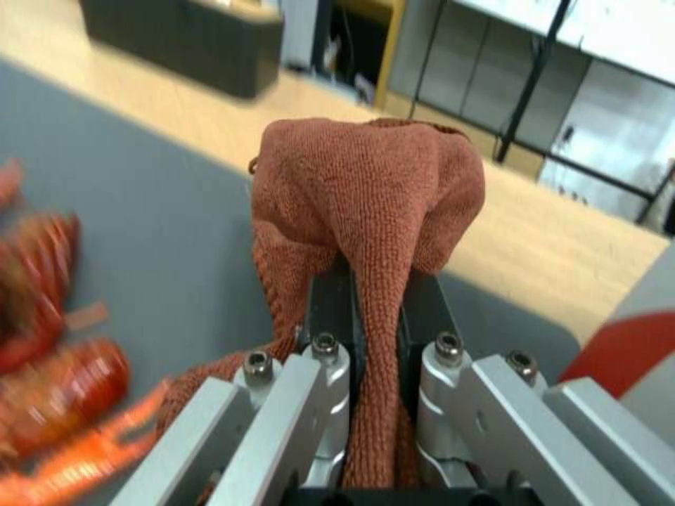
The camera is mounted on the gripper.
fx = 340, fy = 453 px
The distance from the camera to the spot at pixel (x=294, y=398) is 0.071 m.
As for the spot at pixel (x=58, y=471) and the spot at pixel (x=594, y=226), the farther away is the spot at pixel (x=594, y=226).
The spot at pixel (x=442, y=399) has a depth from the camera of 0.086 m.
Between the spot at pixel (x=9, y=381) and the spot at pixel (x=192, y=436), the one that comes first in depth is the spot at pixel (x=192, y=436).
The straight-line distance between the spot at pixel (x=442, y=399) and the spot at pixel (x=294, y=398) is 0.038 m.
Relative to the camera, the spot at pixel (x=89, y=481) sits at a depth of 0.139 m.
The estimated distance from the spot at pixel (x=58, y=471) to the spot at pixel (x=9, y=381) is 0.037 m.
